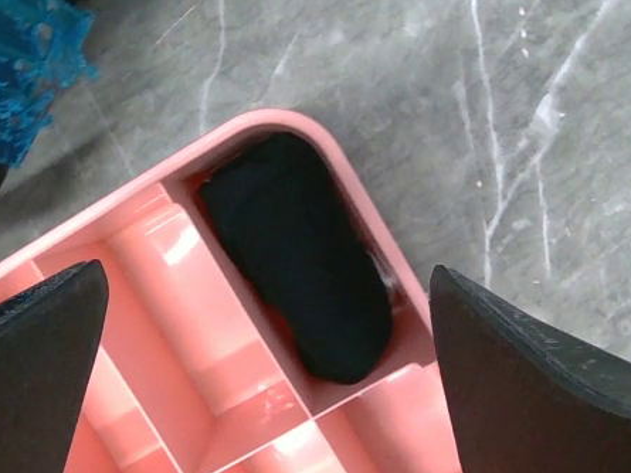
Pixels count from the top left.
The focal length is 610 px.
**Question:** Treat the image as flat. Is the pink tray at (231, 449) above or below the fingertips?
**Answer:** below

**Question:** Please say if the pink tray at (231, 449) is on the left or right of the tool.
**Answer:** left

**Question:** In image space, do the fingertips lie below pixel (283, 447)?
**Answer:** no

